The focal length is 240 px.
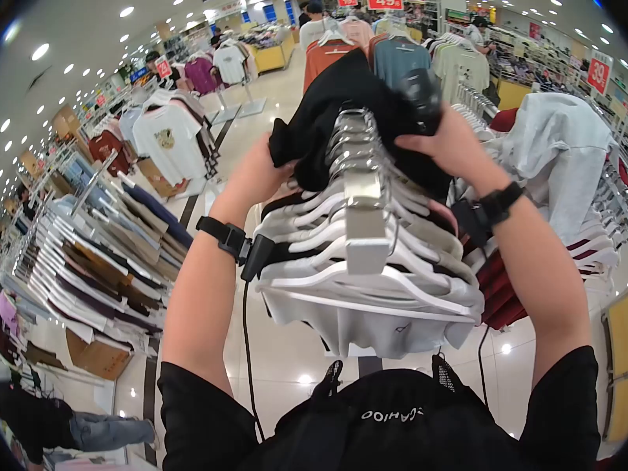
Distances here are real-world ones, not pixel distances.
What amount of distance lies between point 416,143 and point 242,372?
60.45 inches

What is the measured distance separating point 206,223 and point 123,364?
193.0 cm

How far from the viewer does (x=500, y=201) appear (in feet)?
0.71

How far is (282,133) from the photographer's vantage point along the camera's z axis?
13.66 inches

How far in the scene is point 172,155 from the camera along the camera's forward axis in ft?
4.42

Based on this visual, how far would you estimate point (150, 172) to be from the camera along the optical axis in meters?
2.16

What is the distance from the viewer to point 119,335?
68.4 cm

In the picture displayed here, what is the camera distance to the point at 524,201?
19.9 centimetres

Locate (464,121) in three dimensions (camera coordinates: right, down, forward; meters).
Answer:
(0.193, -0.147, 0.240)

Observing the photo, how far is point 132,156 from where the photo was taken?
6.053 ft

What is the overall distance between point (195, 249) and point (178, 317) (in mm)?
91

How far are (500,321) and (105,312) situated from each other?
1.51 m

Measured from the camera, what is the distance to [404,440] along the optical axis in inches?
7.53

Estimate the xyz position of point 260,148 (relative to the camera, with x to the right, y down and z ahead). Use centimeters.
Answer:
(-8.1, -13.1, 34.1)

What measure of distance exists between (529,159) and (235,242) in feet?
1.49

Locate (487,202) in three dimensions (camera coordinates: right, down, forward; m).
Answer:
(0.206, -0.041, 0.232)

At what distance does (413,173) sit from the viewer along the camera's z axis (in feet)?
1.18
